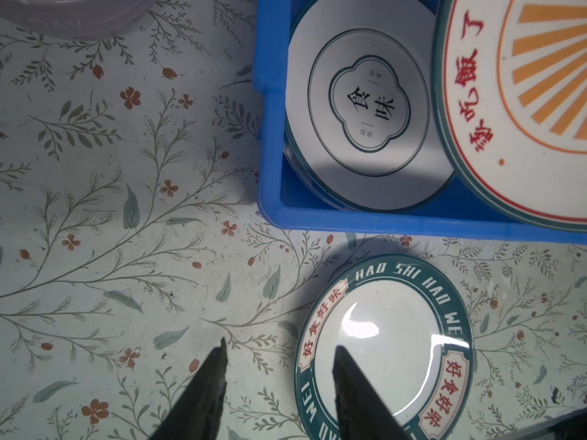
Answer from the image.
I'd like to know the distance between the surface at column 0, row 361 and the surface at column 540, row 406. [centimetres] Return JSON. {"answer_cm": 57.7}
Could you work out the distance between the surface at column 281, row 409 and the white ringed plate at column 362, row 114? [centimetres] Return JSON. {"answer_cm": 27.8}
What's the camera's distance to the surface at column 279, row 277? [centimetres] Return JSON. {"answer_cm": 24.1}
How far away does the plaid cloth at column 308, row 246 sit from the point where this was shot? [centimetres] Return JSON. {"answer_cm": null}
